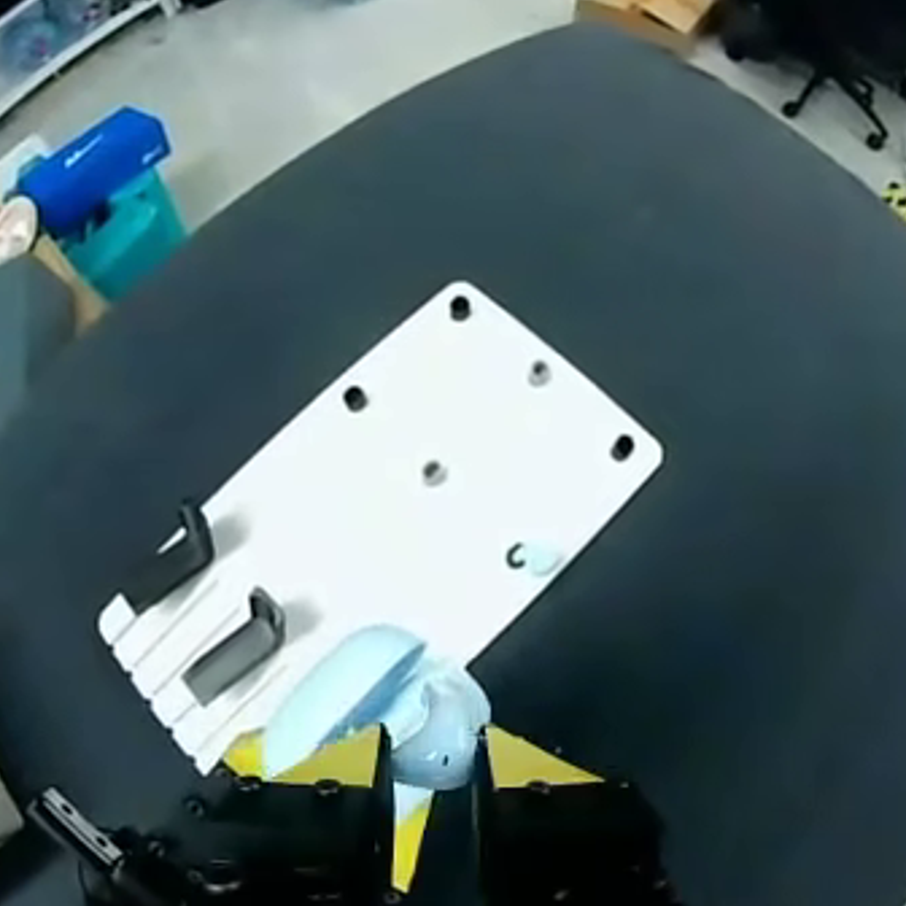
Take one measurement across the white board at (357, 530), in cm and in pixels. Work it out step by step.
Actual size ≈ 15.9 cm
Edges: (270, 440), (476, 654)
Size in the image = sqrt((476 - 270)^2 + (654 - 440)^2) = 297 px
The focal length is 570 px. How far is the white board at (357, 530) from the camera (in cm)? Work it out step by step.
Depth = focal length * actual size / size in the image = 570 * 15.9 / 297 = 30.5 cm
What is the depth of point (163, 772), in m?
0.273
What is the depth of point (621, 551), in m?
0.285
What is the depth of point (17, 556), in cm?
31.2
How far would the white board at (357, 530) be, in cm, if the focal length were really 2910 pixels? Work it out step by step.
Depth = focal length * actual size / size in the image = 2910 * 15.9 / 297 = 155.8 cm
